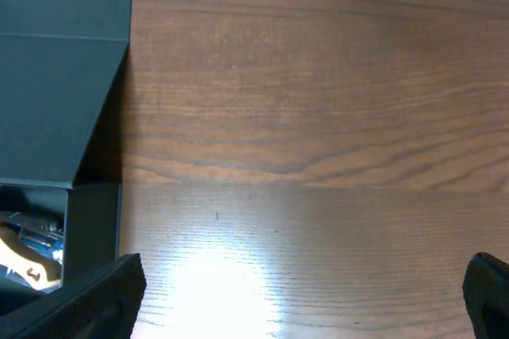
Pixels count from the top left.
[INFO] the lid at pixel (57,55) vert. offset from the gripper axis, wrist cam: up 5 cm
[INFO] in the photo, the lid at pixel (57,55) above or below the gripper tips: above
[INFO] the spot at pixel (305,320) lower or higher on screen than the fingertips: lower
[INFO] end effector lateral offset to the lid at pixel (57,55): left 27 cm
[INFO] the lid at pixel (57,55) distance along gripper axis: 30 cm
